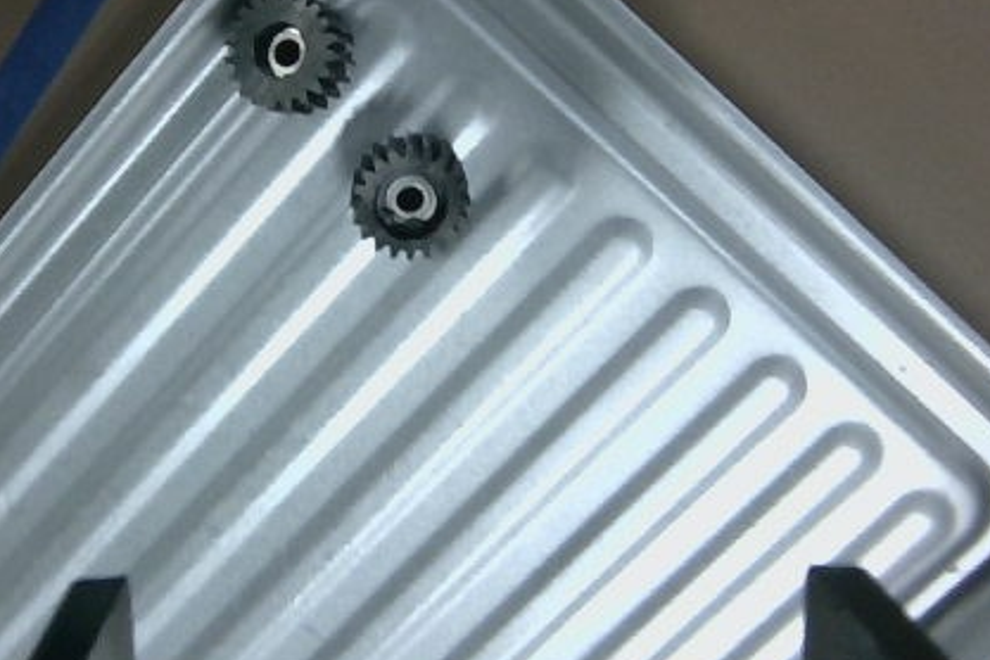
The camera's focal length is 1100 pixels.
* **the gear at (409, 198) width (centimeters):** 2
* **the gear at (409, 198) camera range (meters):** 0.20
